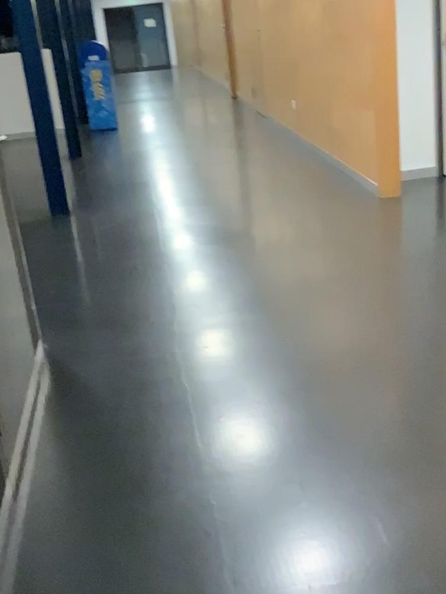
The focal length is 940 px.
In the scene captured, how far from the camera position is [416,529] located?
2.56 meters

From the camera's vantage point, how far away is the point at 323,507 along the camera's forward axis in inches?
108

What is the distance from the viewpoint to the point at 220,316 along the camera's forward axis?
14.8 ft

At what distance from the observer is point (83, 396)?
12.4ft

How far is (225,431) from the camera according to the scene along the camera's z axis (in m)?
3.31

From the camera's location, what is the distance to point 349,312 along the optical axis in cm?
438

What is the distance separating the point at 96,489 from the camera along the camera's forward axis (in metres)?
2.99

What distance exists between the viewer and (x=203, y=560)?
253 centimetres

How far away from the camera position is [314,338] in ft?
13.5
